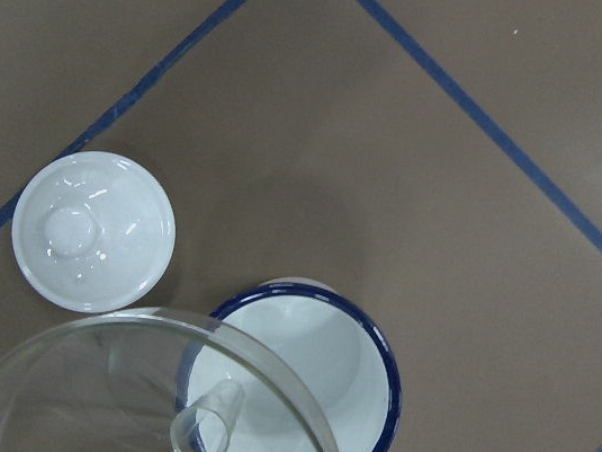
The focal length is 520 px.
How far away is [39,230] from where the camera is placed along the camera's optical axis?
1.122 ft

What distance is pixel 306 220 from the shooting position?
35.6cm

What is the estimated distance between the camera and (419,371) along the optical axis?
0.355m

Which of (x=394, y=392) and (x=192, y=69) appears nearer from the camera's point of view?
(x=394, y=392)

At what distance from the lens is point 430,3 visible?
356 millimetres

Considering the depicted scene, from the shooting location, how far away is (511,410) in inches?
13.96

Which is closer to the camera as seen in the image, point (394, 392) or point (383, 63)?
point (394, 392)

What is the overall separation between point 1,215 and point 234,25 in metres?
0.205

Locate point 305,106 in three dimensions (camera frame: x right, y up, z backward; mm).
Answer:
(3, 82, -356)

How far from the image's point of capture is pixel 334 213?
0.356 metres

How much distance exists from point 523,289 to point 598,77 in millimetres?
153

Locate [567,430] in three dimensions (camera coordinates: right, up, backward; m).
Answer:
(0.179, -0.137, -0.354)

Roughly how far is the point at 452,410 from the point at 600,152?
20.1 cm

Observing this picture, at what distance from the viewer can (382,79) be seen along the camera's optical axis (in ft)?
1.166

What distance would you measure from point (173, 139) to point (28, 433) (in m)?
0.206

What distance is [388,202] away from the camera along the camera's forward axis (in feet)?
1.166

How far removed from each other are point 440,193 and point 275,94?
0.131 m

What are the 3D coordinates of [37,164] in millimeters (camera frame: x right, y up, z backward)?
(-180, 42, -357)

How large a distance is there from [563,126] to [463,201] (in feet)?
0.279

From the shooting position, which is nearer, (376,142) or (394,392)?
(394,392)

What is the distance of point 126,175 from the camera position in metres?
0.344
